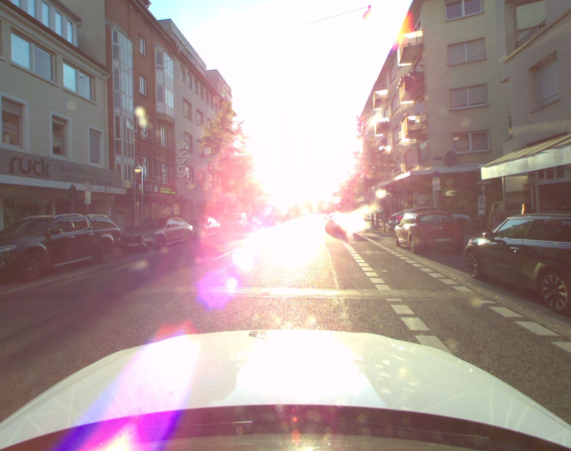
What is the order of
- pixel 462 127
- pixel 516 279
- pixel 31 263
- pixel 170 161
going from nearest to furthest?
pixel 516 279 < pixel 31 263 < pixel 462 127 < pixel 170 161

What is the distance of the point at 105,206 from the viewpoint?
18.1 metres

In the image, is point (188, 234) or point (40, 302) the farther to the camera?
point (188, 234)

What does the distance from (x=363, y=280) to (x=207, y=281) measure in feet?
12.1

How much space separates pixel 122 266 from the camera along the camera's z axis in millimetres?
11741

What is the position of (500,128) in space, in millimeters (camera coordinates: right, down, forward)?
(13949, -6256, 21775)

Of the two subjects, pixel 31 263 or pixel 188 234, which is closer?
pixel 31 263

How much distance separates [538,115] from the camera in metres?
12.1

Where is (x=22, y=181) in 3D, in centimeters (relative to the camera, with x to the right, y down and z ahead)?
(-1075, -175, 1290)

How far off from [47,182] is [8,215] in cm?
183

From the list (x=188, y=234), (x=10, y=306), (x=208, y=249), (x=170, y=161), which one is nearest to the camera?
(x=10, y=306)

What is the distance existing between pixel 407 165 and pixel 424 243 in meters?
20.2

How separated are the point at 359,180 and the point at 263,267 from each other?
1640 cm

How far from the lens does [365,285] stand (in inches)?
287

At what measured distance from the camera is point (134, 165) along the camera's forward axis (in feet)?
66.7

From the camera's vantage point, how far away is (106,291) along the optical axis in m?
7.33

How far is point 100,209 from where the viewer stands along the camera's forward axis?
18.0m

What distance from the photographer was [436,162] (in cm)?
2325

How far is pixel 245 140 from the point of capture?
27.3 metres

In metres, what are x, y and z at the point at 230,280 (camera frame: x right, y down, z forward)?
(-1.36, 1.30, 8.03)

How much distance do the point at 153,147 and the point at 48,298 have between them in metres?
18.5

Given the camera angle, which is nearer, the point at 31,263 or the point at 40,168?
the point at 31,263

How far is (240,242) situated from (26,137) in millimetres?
11098
